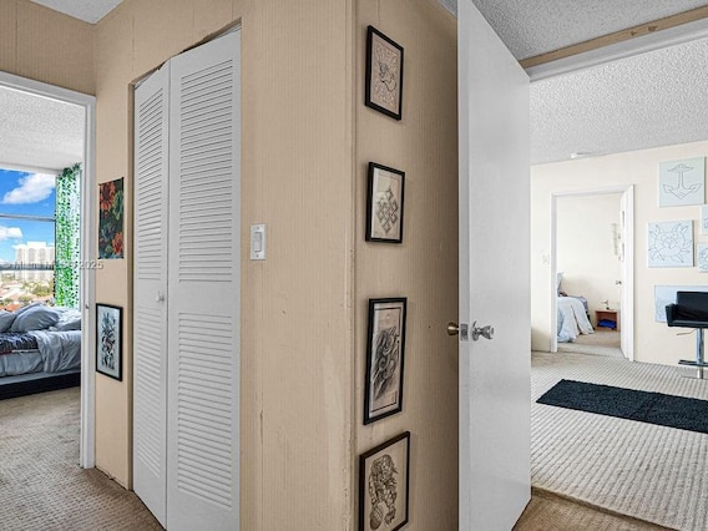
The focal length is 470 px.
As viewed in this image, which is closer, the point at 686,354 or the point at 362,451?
the point at 362,451

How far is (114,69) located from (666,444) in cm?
390

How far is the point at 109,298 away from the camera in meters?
2.51

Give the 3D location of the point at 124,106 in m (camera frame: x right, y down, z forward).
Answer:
(-1.18, -0.81, 2.38)

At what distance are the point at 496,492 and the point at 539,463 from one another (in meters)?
1.05

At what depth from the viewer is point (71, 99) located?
8.33 feet

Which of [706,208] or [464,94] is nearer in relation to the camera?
[464,94]

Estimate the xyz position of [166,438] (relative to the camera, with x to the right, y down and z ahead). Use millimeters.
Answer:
(-800, 735, 1993)

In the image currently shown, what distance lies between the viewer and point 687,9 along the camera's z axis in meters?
1.93

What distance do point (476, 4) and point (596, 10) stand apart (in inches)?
18.9

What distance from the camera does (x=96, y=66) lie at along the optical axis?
261 cm

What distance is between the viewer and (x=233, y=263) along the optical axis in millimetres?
1743

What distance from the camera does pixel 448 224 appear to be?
196cm

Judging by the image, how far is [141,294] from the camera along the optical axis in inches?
88.5

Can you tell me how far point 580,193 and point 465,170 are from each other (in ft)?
16.0

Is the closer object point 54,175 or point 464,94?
point 464,94

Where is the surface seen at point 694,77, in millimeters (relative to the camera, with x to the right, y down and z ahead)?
(2257, -1244, 3213)

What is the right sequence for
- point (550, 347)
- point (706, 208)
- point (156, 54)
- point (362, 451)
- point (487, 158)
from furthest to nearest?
point (550, 347)
point (706, 208)
point (156, 54)
point (487, 158)
point (362, 451)

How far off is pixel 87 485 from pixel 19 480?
0.40 meters

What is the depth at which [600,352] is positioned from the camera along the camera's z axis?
6040 millimetres

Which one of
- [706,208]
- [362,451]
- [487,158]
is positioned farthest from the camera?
[706,208]

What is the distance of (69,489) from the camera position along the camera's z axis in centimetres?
235

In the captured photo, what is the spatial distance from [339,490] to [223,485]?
620mm
